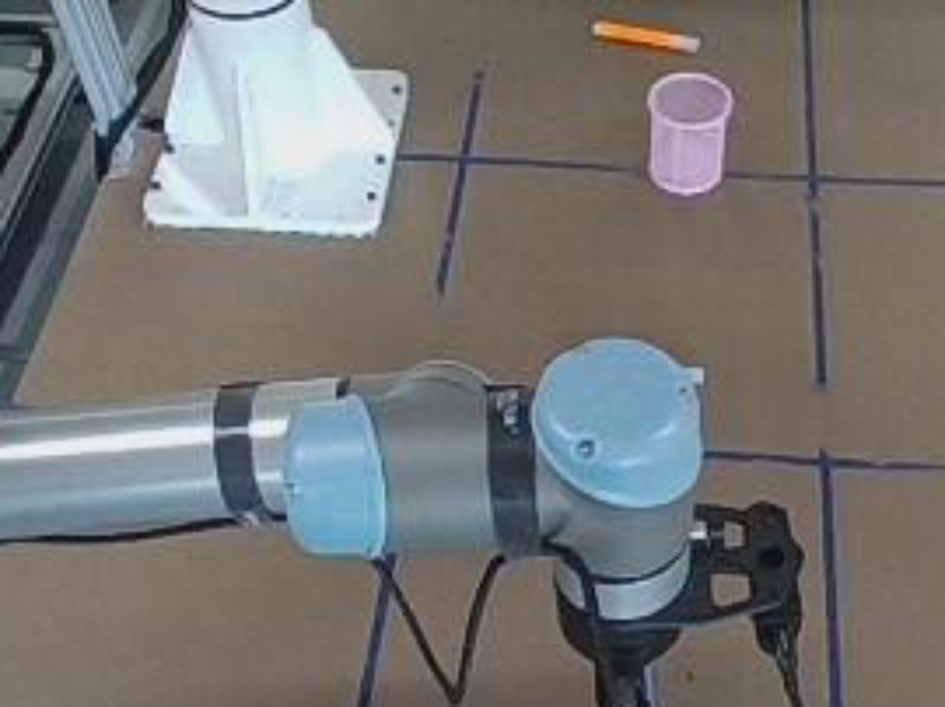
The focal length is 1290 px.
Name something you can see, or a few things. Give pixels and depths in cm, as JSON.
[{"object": "orange highlighter pen", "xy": [607, 29], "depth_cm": 161.3}, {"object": "pink mesh pen holder", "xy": [687, 138], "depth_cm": 141.8}]
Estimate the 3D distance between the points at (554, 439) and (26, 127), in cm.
242.6
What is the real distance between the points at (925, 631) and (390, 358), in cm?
58.8
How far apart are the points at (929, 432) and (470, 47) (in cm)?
76.8
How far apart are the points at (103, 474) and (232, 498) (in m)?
0.07
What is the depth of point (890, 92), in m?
1.56
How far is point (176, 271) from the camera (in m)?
1.39
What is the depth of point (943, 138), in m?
1.51
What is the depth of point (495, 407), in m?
0.60
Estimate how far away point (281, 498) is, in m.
0.73
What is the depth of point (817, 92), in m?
1.55
